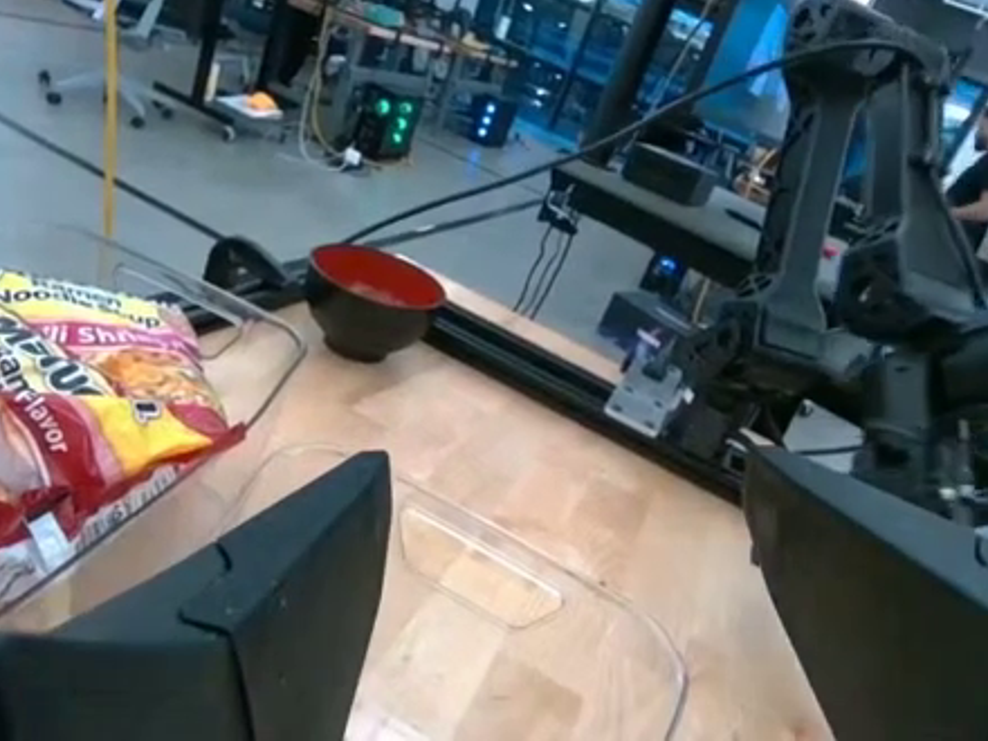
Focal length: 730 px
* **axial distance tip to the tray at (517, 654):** 20.0 centimeters
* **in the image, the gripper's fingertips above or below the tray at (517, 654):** above
